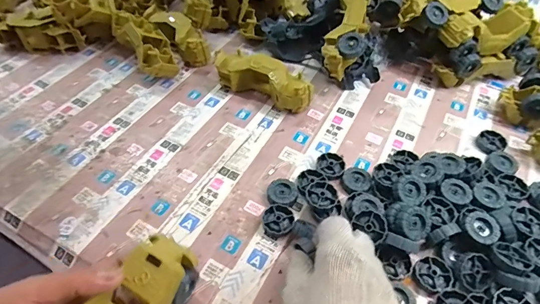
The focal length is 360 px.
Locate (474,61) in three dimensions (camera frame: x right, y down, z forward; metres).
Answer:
(0.322, -0.142, 0.560)

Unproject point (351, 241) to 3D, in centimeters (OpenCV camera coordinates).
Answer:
(7.3, 8.0, 31.8)

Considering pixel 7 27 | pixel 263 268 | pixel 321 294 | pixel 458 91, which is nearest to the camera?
pixel 321 294

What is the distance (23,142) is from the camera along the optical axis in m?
0.541

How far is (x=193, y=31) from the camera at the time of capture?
642 mm

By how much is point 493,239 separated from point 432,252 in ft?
0.217

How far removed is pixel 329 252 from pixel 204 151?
269 mm

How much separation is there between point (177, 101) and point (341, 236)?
37.4cm

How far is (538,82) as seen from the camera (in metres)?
0.527

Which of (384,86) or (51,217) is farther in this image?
(384,86)

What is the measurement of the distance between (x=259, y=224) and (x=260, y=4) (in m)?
0.432

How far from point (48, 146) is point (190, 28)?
0.301 m

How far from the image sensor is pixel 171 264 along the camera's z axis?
0.323 metres

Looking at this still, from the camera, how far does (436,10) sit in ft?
1.815

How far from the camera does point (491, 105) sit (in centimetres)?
58.4

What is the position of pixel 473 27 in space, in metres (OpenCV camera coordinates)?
(0.304, -0.186, 0.532)

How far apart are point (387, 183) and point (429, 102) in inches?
8.17

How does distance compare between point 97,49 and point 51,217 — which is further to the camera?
point 97,49

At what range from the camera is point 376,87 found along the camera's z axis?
601 mm

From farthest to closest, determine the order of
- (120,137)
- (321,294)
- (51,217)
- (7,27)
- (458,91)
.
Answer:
(7,27), (458,91), (120,137), (51,217), (321,294)

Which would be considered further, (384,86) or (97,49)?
(97,49)

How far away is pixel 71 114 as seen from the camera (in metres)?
0.578

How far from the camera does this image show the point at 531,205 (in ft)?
1.452
